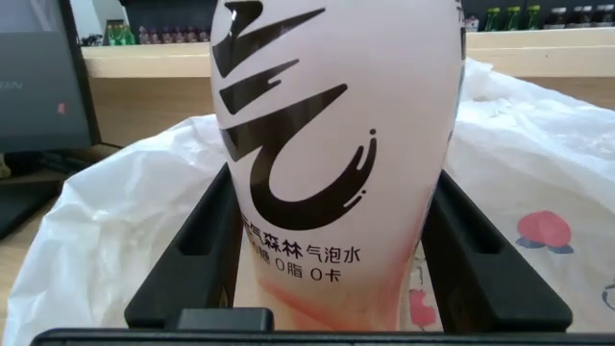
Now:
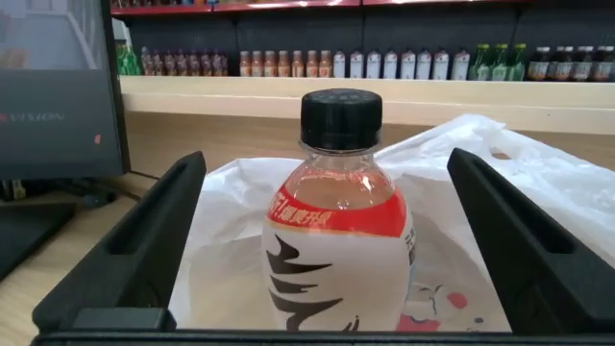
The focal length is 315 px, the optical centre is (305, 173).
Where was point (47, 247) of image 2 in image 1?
[28, 224]
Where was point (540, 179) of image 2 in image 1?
[526, 121]
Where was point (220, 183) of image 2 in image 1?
[167, 142]
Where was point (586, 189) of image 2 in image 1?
[583, 134]
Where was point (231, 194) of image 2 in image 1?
[180, 155]
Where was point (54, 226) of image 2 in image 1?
[35, 203]
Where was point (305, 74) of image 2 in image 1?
hidden
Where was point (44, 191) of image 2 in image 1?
[29, 170]
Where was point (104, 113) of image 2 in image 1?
[65, 80]
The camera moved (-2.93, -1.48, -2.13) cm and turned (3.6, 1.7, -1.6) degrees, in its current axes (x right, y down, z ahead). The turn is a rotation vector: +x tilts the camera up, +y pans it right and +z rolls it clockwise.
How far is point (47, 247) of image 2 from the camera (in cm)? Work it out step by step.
Match in image 1: (28, 224)
Lens distortion: small
With the camera's turn undone = (28, 224) rotated by (-3.6, -1.7, 1.6) degrees = (6, 238)
Parallax in x = 6 - 47 = -41 px
Pixels from centre = 6 - 305 = -299 px
Depth = (focal length * move right - pixels from centre * move ahead) / parallax = (315 * (-2.93) - (-299) * (-2.13)) / (-41) = (-922.95 - 636.87) / (-41) = -1559.82 / (-41) = 38.0 cm
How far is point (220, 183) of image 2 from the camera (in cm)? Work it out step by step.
Match in image 1: (167, 142)
Lens distortion: small
With the camera's turn undone = (167, 142) rotated by (-3.6, -1.7, 1.6) degrees = (157, 158)
Parallax in x = 157 - 220 = -63 px
Pixels from centre = 157 - 305 = -148 px
Depth = (focal length * move right - pixels from centre * move ahead) / parallax = (315 * (-2.93) - (-148) * (-2.13)) / (-63) = (-922.95 - 315.24) / (-63) = -1238.19 / (-63) = 19.7 cm
